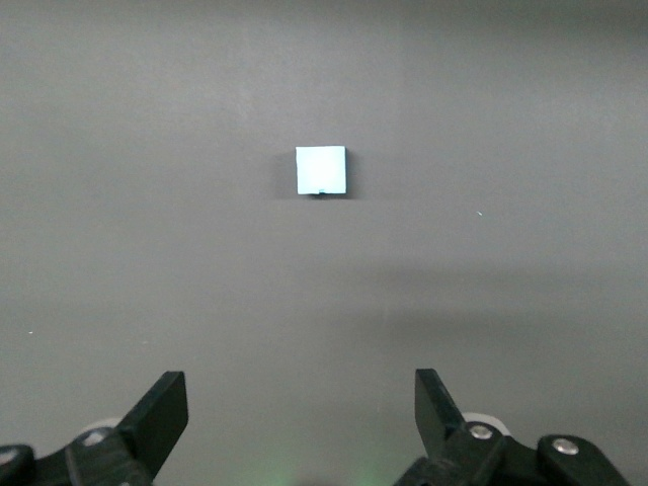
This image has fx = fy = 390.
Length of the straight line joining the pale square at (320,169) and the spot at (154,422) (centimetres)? 44.2 cm
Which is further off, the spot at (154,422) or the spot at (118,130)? the spot at (118,130)
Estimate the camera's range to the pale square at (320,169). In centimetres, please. 53.2 cm
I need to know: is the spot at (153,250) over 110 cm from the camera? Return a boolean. false
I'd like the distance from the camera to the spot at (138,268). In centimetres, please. 59.2 cm
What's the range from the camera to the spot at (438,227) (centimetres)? 56.2 cm
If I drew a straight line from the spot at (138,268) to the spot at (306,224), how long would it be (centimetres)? 26.5 cm
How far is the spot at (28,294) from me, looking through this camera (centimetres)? 60.7 cm
